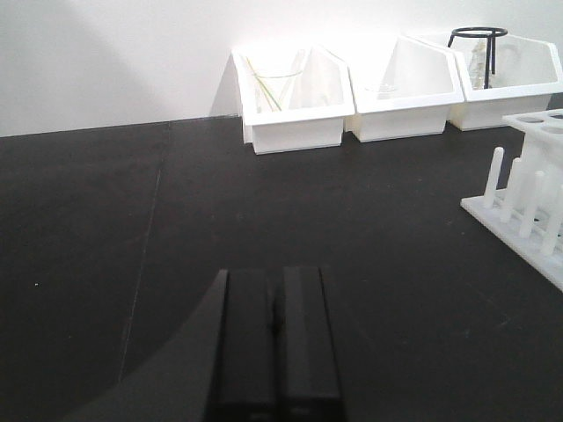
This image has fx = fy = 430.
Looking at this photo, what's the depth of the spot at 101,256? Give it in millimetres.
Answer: 431 mm or so.
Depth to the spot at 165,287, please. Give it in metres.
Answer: Roughly 0.383 m from the viewpoint.
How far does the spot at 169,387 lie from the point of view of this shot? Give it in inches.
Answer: 2.7 in, roughly.
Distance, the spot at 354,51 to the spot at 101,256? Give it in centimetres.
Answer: roughly 57.7 cm
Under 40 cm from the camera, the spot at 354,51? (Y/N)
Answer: N
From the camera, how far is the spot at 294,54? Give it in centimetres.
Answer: It's roughly 77.4 cm from the lens.
